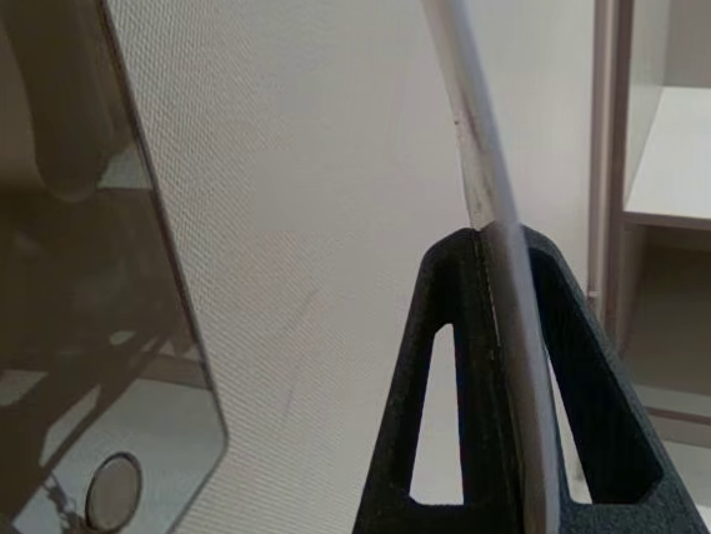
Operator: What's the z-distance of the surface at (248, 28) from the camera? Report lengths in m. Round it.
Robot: approximately 0.27 meters
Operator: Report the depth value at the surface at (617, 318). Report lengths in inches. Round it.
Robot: approximately 44 inches
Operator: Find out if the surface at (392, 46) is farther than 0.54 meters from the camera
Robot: no
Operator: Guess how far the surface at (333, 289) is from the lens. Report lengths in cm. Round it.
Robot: approximately 34 centimeters
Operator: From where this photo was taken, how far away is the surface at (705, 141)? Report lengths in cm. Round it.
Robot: approximately 123 centimeters
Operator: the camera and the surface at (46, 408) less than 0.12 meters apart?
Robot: no
